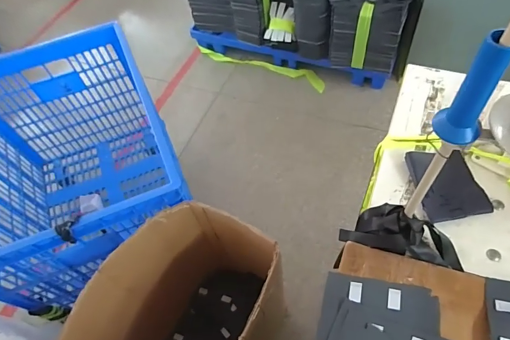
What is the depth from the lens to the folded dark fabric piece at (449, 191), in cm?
71.3
